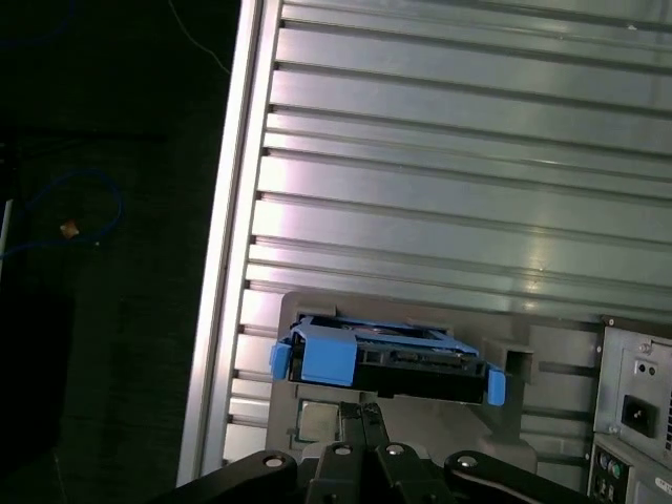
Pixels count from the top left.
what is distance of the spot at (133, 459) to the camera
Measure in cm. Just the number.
116.1
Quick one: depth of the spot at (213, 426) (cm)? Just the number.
36.3
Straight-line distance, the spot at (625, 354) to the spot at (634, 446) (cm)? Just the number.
7.2
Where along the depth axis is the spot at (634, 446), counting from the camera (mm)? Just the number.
323
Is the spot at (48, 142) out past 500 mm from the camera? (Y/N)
Y
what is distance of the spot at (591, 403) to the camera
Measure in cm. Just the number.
36.3
